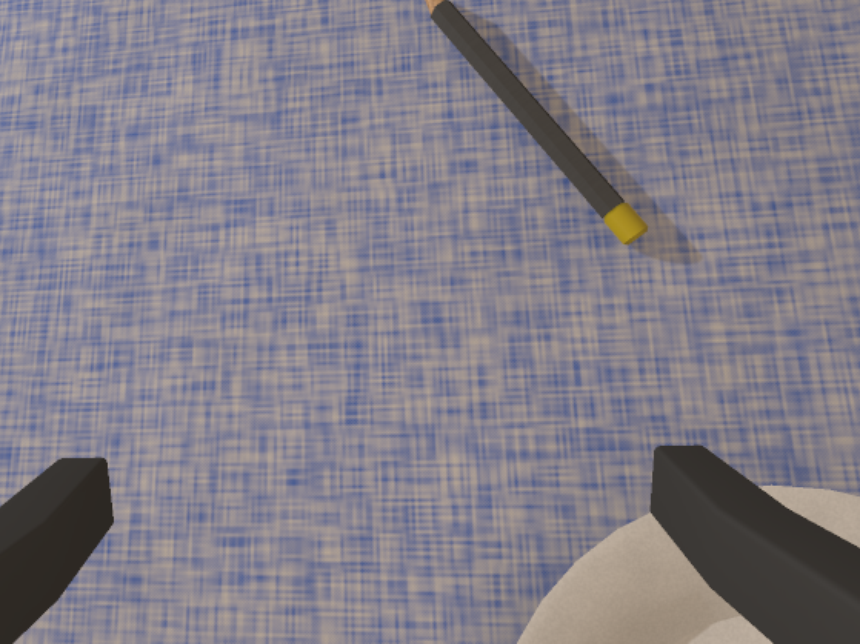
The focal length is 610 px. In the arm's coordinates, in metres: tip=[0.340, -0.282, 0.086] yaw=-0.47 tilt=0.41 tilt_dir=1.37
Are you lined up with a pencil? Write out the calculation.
Pencil: pixel (537, 120)
Where the gripper would land: (407, 453)
Error right in the picture ≈ 0.043 m
Error up in the picture ≈ 0.098 m
Picture right, in the arm's axes = (cos(yaw), sin(yaw)) = (cos(-0.47), sin(-0.47)) = (0.892, -0.453)
Picture up, in the arm's axes = (-sin(yaw), cos(yaw)) = (0.453, 0.892)
Move = error right × picture right + error up × picture up = 0.043 × (0.892, -0.453) + 0.098 × (0.453, 0.892) = (0.083, 0.068) m
Target = tip + move = (0.340, -0.282) + (0.083, 0.068) = (0.423, -0.214) m
Distance to move = √(0.083² + 0.068²) = 0.107 m
Lined up (within 0.02 m)? 0.107 ≥ 0.02, so no
